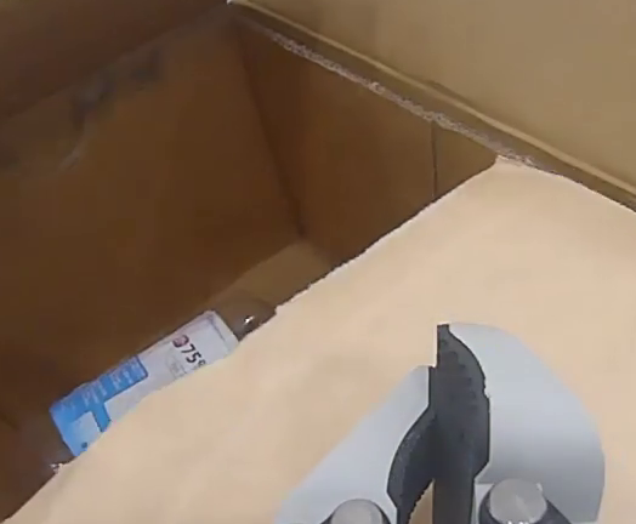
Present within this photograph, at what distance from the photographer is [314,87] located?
305 millimetres

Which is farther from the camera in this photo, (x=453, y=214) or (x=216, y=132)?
(x=216, y=132)

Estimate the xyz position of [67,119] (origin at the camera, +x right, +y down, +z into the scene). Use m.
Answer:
(-0.117, -0.065, 0.316)

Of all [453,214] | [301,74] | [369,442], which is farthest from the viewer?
[301,74]

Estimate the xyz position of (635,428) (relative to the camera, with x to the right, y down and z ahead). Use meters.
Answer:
(0.077, 0.040, 0.130)

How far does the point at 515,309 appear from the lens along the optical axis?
6.34 inches

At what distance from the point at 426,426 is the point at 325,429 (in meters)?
0.047

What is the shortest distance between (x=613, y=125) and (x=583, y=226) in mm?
34

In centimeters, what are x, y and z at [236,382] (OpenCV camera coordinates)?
(-2.4, 3.4, 17.0)

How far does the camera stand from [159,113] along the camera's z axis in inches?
13.41

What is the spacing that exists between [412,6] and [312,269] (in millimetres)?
205

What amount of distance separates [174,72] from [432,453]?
277mm

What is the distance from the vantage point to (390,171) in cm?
29.2

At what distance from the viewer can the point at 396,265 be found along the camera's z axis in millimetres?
187

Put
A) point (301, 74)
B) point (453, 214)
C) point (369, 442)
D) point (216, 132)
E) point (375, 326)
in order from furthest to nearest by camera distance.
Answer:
point (216, 132) → point (301, 74) → point (453, 214) → point (375, 326) → point (369, 442)

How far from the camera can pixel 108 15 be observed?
10.93 inches

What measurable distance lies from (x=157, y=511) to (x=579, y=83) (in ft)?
0.589

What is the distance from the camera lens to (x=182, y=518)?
5.46 inches

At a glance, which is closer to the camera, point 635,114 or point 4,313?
point 635,114

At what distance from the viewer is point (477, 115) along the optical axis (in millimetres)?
227

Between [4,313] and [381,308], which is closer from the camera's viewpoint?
[381,308]

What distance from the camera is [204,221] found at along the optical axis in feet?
1.270

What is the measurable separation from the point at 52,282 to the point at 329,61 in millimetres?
186
